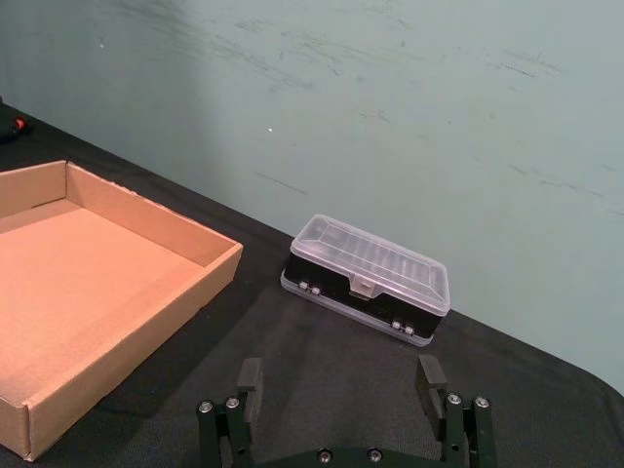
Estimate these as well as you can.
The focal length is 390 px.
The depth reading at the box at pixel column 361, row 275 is 34.7 cm.
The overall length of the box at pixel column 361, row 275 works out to 15.0 cm.
